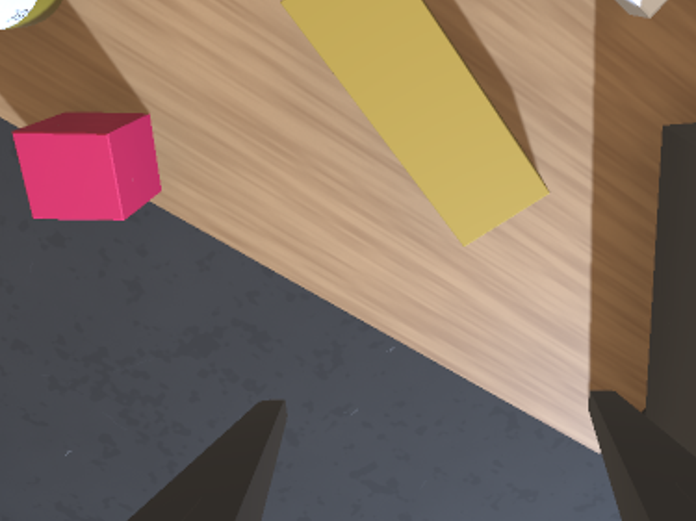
Prompt: If you measured from the camera, would the block at pixel (414, 88) or the spot at pixel (594, 243) be closer?
(A) the block at pixel (414, 88) (B) the spot at pixel (594, 243)
Response: (A) the block at pixel (414, 88)

Prompt: How far into the scene is the spot at pixel (251, 340), counting from the camera?
(A) 0.270 m (B) 0.404 m
Response: (A) 0.270 m

Prompt: Which has the lower depth value, the spot at pixel (245, 199) or the spot at pixel (58, 319)?
(A) the spot at pixel (245, 199) (B) the spot at pixel (58, 319)
Response: (A) the spot at pixel (245, 199)

